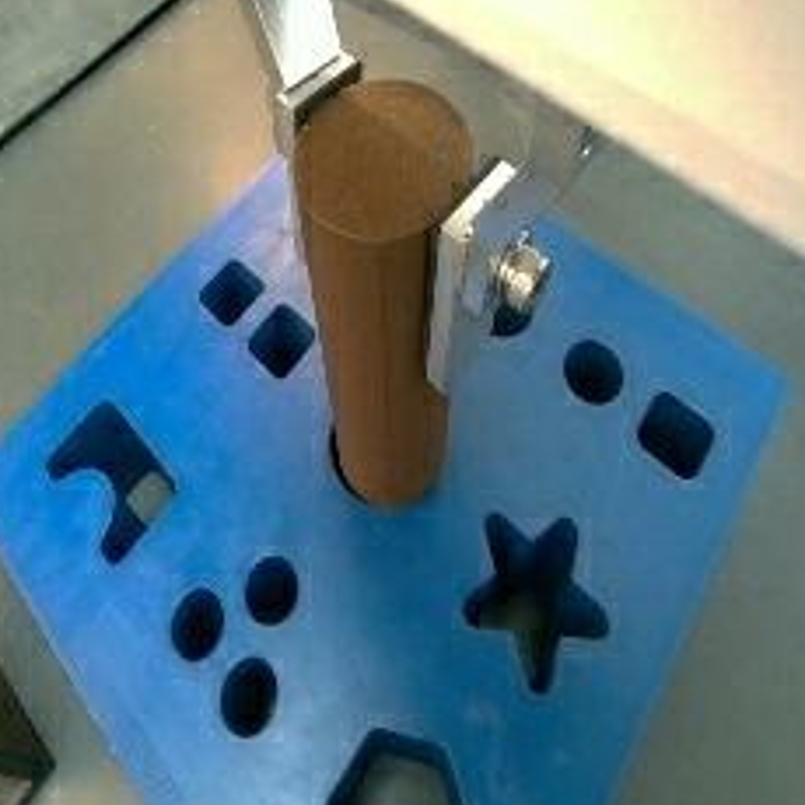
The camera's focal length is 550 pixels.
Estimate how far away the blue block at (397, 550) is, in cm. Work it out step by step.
Real size ~ 24.0 cm
Opposite edges: (48, 396), (666, 669)
Apparent size = sqrt((666 - 48)**2 + (669 - 396)**2) = 676 px
Distance = focal length * real size / apparent size = 550 * 24.0 / 676 = 19.5 cm
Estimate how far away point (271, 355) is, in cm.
24.4
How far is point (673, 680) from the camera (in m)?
0.211
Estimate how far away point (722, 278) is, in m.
0.285
